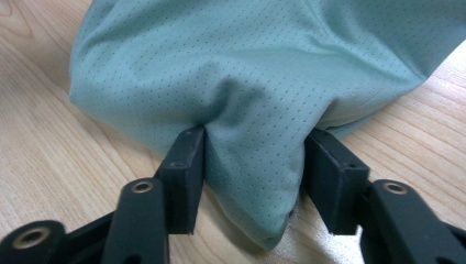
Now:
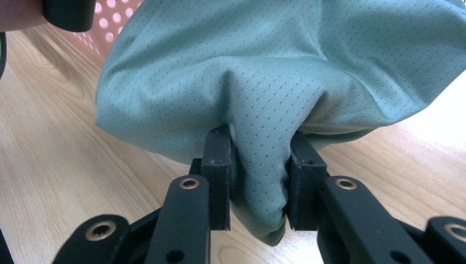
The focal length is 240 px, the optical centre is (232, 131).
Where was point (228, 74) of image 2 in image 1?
moved
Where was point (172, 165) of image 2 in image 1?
hidden
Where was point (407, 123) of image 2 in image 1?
hidden
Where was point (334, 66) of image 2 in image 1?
moved
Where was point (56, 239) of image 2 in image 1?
out of view
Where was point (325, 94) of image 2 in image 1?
moved
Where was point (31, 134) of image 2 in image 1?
out of view
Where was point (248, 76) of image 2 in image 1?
moved
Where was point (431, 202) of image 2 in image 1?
out of view
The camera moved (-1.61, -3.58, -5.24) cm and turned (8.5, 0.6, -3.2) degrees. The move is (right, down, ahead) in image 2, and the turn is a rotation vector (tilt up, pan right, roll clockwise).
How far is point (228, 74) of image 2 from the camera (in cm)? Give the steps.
Match in image 1: it moved, so can't triangulate
Estimated depth ≈ 8.4 cm
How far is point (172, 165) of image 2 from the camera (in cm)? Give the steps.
Match in image 1: hidden, so can't triangulate
Estimated depth ≈ 19.8 cm
